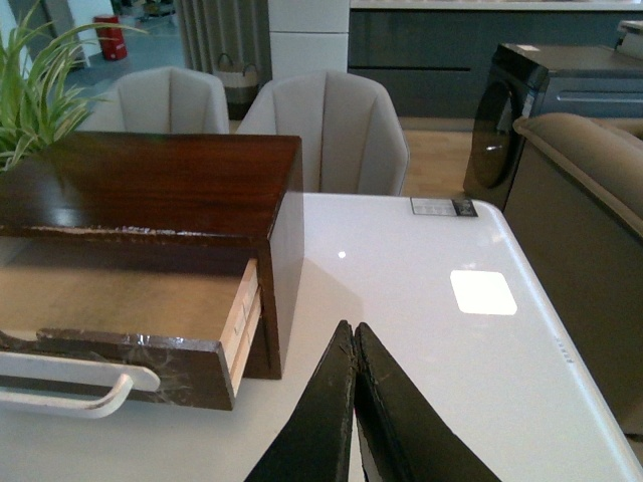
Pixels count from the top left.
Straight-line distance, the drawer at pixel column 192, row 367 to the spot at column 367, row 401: 24.1 cm.
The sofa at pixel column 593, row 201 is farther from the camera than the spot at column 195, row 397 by 89.9 cm.
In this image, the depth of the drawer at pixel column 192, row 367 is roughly 28.9 cm.
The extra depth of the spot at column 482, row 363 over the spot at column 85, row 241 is 15.1 cm.
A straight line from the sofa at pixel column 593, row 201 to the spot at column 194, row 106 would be 120.6 cm long.
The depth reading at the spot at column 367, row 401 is 7.9 cm.
